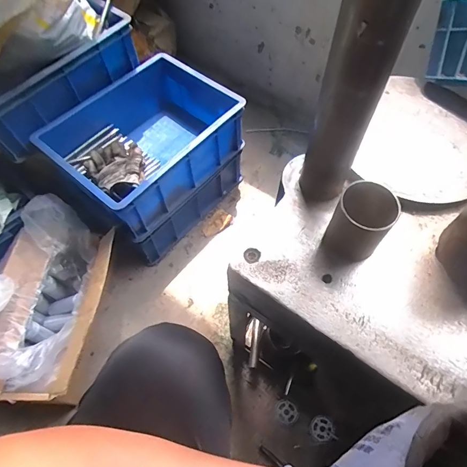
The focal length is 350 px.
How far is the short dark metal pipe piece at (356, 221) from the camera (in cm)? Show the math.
Endpoints: (379, 183), (344, 261)
True span ~ 10.7 cm
Span in the image = sqrt((379 - 344)**2 + (261 - 183)**2) = 85 px
Depth = focal length * true span / span in the image = 350 * 10.7 / 85 = 44.1 cm
